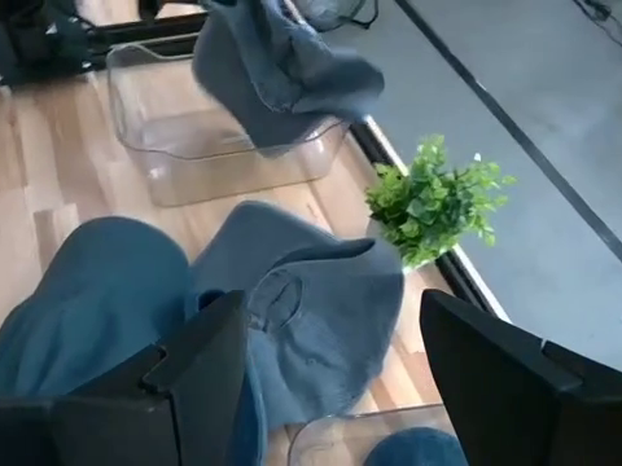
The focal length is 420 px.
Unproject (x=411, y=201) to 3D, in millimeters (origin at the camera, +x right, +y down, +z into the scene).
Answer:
(88, -28, 370)

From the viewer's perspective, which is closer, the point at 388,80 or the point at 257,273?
the point at 257,273

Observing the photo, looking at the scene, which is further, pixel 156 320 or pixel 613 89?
pixel 613 89

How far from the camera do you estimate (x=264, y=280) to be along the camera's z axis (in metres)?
0.428

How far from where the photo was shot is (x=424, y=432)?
0.381 m

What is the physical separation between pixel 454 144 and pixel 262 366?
1699mm

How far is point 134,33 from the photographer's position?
0.623 m

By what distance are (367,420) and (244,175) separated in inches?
11.93

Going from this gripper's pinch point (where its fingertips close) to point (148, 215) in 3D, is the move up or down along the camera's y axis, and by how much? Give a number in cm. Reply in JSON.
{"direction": "up", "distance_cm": 3.9}

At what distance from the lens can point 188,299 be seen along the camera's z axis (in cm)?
36.8

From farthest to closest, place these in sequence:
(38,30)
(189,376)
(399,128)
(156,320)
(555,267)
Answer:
(399,128), (555,267), (38,30), (156,320), (189,376)

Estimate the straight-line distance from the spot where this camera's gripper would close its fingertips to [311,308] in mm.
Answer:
335

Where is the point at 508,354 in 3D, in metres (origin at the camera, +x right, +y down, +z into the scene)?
(0.033, 0.020, 0.070)

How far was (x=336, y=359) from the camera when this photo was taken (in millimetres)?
413

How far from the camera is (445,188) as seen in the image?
37.7 cm

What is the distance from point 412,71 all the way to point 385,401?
1971 millimetres

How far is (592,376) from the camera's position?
63 mm

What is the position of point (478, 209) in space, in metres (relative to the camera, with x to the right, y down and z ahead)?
(0.150, -0.021, 0.377)

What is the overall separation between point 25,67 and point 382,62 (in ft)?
5.960

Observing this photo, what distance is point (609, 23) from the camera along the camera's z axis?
8.568ft

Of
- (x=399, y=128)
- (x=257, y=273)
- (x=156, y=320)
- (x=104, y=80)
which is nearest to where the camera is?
(x=156, y=320)

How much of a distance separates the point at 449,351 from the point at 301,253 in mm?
324

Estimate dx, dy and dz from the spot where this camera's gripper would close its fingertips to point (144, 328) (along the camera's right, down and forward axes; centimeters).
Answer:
(-14.8, 6.1, 23.9)

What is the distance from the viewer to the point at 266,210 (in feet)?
1.374

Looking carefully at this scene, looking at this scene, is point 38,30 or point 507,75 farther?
point 507,75

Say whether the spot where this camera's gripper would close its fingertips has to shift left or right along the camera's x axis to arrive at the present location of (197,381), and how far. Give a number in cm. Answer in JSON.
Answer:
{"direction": "left", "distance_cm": 2.7}

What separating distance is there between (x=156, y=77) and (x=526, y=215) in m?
1.545
